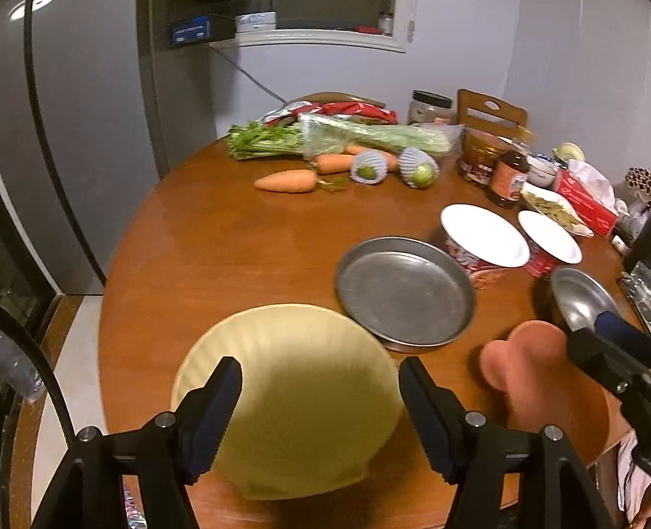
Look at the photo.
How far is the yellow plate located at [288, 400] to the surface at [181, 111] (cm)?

around 108.5 centimeters

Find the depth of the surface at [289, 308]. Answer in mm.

around 220 millimeters

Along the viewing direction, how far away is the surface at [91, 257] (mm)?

around 955 millimeters

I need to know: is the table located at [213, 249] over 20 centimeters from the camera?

yes

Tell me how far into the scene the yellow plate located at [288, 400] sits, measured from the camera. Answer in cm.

around 18.8 centimeters

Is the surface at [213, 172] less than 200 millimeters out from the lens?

no

